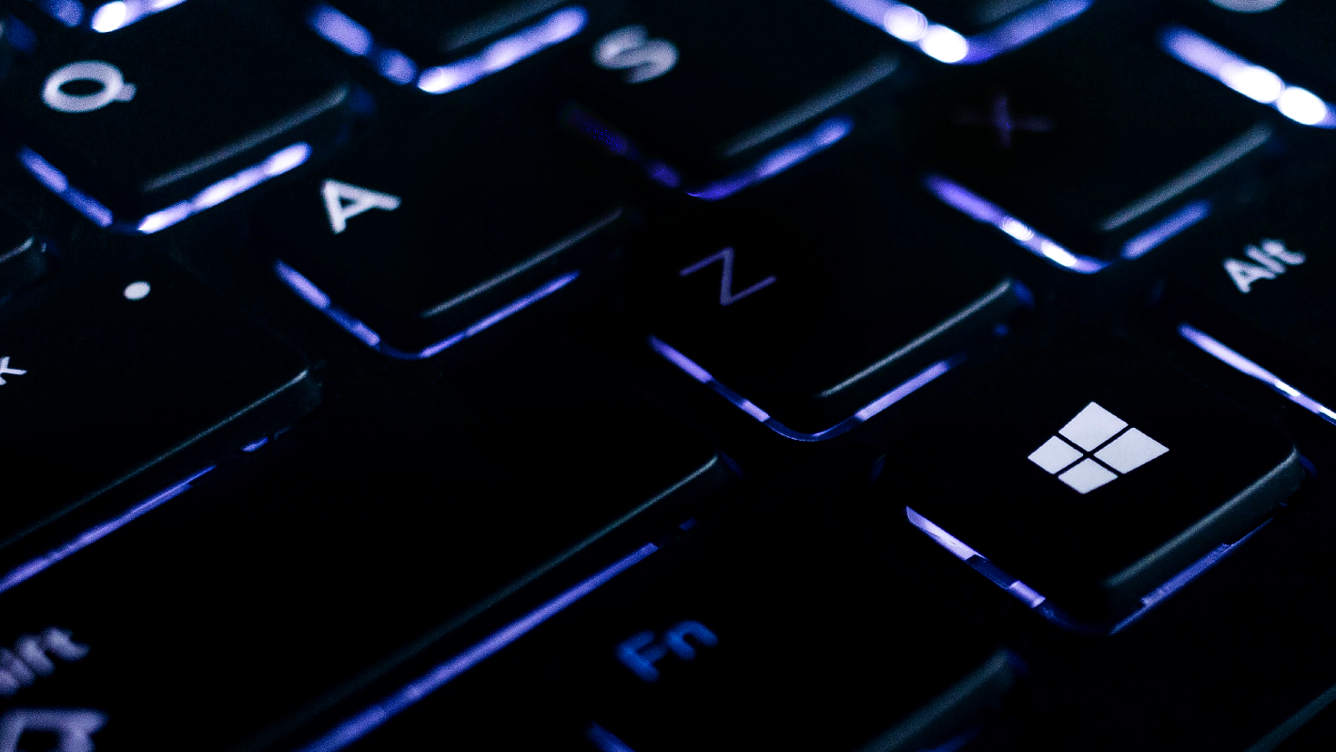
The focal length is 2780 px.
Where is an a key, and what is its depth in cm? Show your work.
Location: (1090, 480)
Opposite edges: (887, 483), (1300, 476)
Apparent size = √((1300 - 887)² + (483 - 476)²) = 413 px
Actual size ≈ 1.9 cm
Depth = focal length · actual size / apparent size = 2780 · 1.9 / 413 = 12.8 cm
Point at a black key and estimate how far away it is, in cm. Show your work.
Location: (814, 665)
Opposite edges: (583, 706), (1007, 651)
Apparent size = √((1007 - 583)² + (706 - 651)²) = 428 px
Actual size ≈ 1.8 cm
Depth = focal length · actual size / apparent size = 2780 · 1.8 / 428 = 11.7 cm
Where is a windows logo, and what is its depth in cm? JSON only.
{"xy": [1096, 450], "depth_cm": 12.9}
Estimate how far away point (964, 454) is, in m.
0.128
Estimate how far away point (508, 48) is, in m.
0.153
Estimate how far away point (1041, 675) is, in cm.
12.2
